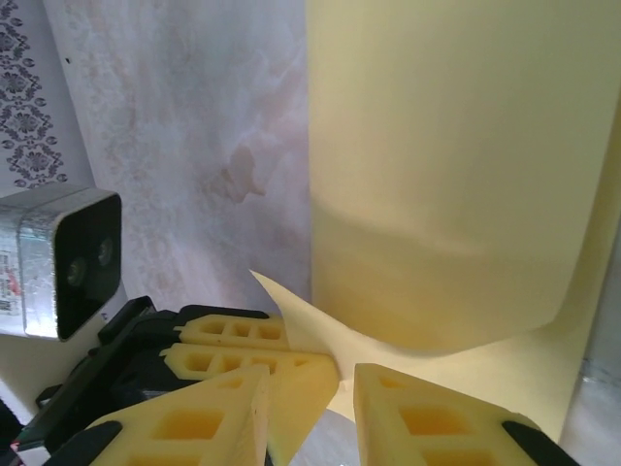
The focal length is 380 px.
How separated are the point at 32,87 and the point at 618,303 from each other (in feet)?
2.37

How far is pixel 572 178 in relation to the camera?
0.254 feet

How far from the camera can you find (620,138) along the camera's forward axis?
0.07 meters

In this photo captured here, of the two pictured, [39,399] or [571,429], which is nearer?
[571,429]

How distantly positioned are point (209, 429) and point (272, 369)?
2.44 inches

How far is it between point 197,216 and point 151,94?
9.8cm

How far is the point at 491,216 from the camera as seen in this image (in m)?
0.09

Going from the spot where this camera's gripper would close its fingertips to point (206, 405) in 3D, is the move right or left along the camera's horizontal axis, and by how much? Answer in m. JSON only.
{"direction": "left", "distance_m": 0.020}

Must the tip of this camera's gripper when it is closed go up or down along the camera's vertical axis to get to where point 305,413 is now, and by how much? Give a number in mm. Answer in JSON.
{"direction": "down", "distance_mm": 22}

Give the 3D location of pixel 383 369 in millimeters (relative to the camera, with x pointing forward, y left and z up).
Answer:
(84, -16, -29)

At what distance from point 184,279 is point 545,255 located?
0.29m

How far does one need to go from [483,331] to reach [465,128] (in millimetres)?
54

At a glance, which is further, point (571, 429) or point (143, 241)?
point (143, 241)

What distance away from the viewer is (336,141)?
131mm

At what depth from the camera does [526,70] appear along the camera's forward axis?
79 mm

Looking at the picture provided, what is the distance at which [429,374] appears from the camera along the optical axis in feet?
0.40

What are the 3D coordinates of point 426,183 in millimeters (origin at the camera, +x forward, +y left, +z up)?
(106, -32, 15)

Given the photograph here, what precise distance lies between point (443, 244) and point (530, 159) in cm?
3.2

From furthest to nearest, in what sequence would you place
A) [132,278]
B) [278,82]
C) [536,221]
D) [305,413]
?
[132,278] → [278,82] → [305,413] → [536,221]

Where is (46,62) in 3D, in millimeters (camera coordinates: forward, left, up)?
(569, 399, 263)

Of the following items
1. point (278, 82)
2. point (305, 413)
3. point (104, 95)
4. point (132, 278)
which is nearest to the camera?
point (305, 413)

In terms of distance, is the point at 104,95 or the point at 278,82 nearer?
the point at 278,82

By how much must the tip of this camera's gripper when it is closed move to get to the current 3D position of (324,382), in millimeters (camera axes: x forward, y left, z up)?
(40, -4, -15)

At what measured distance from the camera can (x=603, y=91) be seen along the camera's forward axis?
0.07 meters

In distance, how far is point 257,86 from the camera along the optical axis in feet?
0.53

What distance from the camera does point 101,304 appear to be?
5.03 inches

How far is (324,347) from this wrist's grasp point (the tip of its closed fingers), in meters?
0.04
